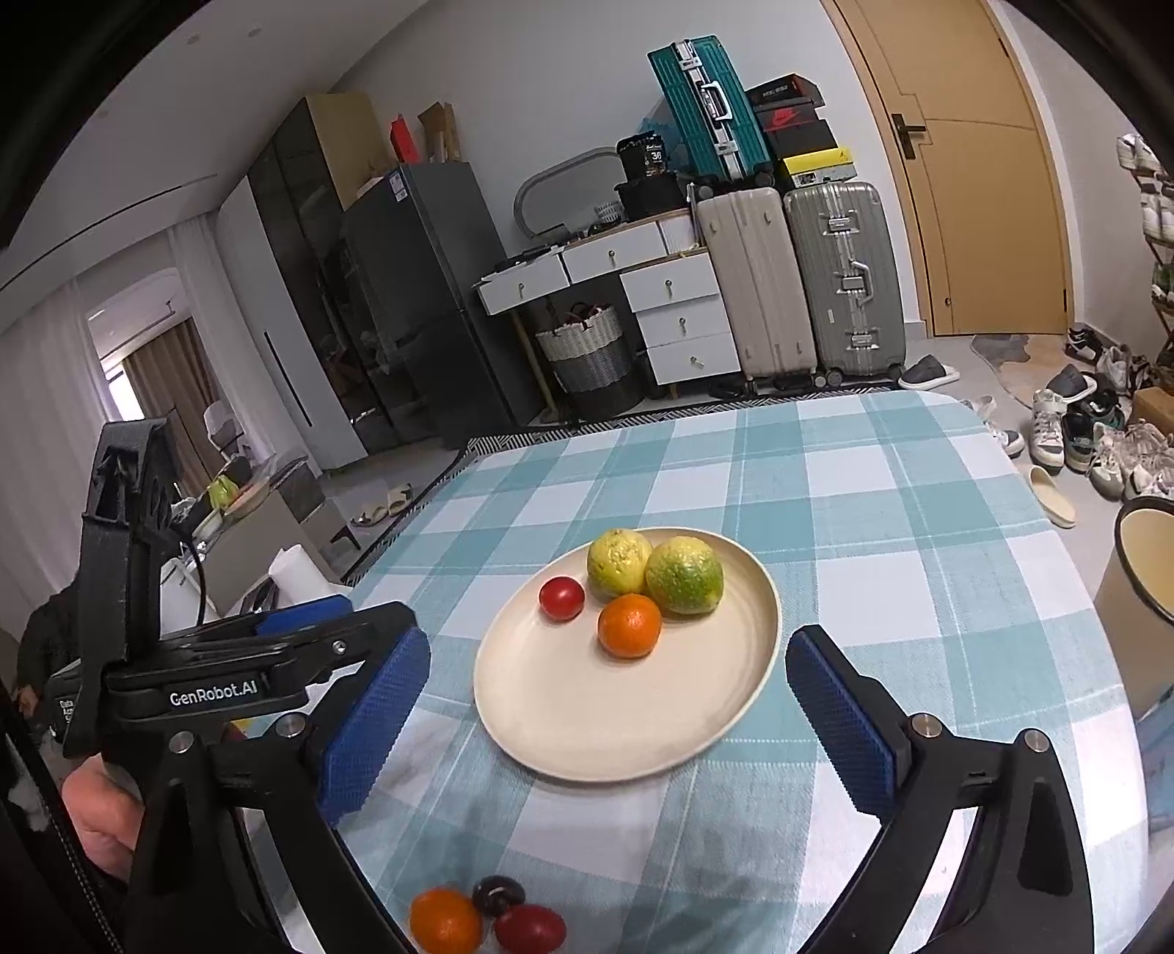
1. width check, the red tomato vs 8 cm: is it wider
(Y/N)
N
2. Which is further into the scene, the red tomato or the cream plate?
red tomato
